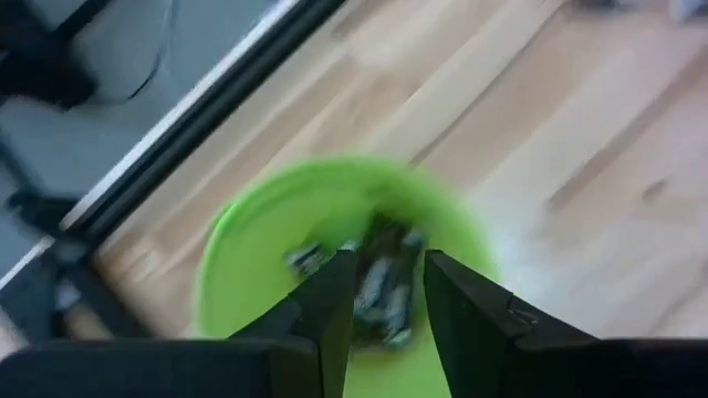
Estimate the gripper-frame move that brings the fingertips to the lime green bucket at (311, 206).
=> left 0.040 m, then down 0.025 m, then forward 0.117 m
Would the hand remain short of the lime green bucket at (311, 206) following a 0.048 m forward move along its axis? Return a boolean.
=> true
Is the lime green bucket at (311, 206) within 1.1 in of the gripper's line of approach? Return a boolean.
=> false
